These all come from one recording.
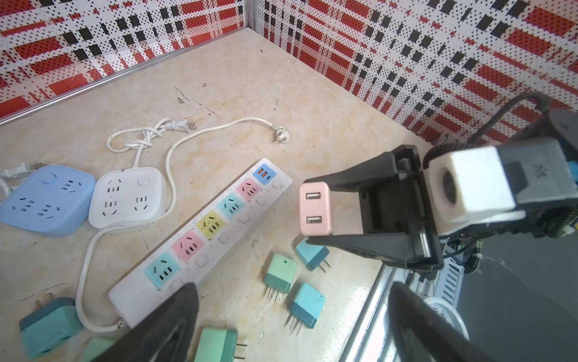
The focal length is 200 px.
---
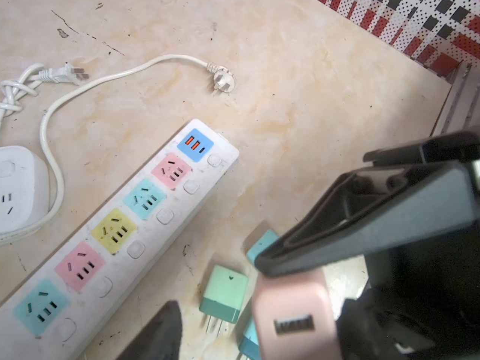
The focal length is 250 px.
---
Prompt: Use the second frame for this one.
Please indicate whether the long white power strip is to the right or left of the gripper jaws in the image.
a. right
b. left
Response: b

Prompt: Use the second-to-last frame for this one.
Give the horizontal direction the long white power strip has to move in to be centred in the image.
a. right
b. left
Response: a

